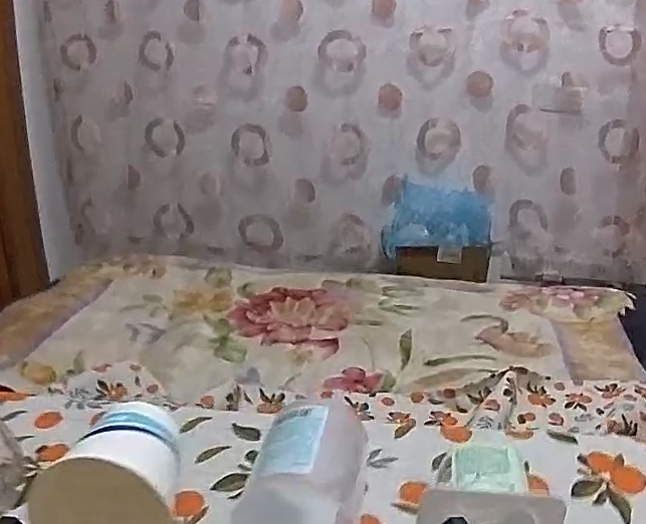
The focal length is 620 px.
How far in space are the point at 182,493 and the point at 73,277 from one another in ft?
3.957

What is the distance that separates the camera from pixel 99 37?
209.2 centimetres

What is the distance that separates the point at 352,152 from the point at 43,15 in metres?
1.282

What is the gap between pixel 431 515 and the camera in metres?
0.237

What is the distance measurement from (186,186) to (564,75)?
4.551ft

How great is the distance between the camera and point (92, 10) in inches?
81.19

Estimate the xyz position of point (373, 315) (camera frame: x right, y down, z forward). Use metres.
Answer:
(0.103, 0.108, 1.261)

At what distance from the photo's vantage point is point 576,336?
1184 mm

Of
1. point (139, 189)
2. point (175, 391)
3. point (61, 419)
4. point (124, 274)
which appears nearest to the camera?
point (61, 419)

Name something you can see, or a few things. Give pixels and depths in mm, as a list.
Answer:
- green label (486, 469): 260 mm
- blue label (295, 439): 279 mm
- floral bedspread (316, 315): 1271 mm

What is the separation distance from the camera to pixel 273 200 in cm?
219.9

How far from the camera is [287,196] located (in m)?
2.190

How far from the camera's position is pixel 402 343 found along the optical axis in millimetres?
1140

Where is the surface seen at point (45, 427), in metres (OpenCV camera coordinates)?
(-0.190, 0.111, 0.385)

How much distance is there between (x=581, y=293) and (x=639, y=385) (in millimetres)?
464

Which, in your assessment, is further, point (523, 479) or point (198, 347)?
point (198, 347)

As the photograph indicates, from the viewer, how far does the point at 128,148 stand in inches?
87.05

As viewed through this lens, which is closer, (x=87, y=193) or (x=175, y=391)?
(x=175, y=391)
